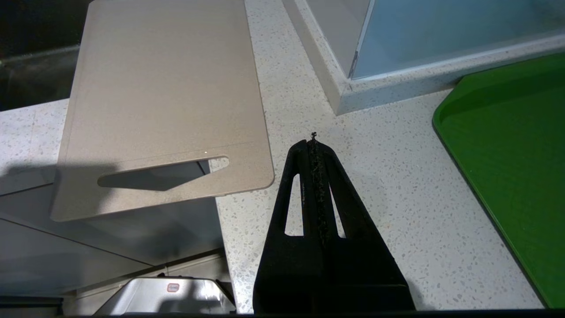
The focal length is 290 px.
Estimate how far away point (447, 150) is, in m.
0.348
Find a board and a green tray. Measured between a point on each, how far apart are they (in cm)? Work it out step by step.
Board: pixel (167, 88), depth ≈ 37.5 cm
Green tray: pixel (516, 154), depth ≈ 34.4 cm
Offset across the image ≈ 44.6 cm
Depth offset = 37.5 − 34.4 = 3.1 cm
Straight-line distance = √(offset across the image² + depth offset²) = √(44.6² + 3.1²) = 44.7 cm
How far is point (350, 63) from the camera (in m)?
0.321
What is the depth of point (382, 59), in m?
0.323
